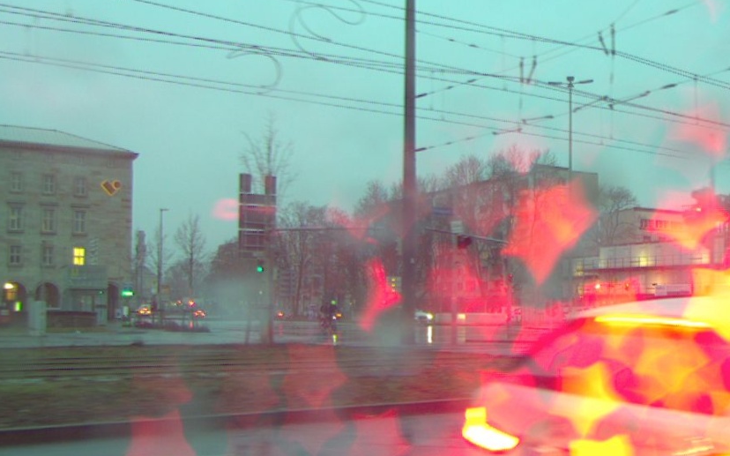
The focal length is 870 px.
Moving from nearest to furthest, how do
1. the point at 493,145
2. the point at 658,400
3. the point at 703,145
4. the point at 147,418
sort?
the point at 658,400
the point at 147,418
the point at 703,145
the point at 493,145

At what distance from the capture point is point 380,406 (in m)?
10.0

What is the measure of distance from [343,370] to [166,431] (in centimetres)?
460

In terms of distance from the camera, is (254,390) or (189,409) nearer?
(189,409)

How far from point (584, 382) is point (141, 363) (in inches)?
482

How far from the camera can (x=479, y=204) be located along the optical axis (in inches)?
982

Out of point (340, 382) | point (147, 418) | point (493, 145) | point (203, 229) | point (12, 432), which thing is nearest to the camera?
point (12, 432)

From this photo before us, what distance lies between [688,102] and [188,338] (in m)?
13.4

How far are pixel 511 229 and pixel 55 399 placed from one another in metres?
17.1

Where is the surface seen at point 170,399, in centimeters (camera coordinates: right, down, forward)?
(-212, 181, 951)

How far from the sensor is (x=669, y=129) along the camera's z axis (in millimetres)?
16854

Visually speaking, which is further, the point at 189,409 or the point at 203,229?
the point at 203,229

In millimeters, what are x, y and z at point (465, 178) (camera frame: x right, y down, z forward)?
(2893, -1360, 24949)

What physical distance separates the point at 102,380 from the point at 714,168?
11810mm

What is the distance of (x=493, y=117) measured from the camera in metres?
24.5

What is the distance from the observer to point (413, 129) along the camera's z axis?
82.0 ft

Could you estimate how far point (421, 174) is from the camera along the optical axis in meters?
25.0

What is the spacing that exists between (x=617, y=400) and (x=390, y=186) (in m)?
22.1

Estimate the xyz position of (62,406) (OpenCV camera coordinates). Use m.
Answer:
(-3.12, 1.77, 9.01)

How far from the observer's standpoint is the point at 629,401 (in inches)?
120

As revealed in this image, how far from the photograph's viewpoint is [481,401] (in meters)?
3.78

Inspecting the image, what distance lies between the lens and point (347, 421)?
31.5 ft

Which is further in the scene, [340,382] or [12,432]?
[340,382]
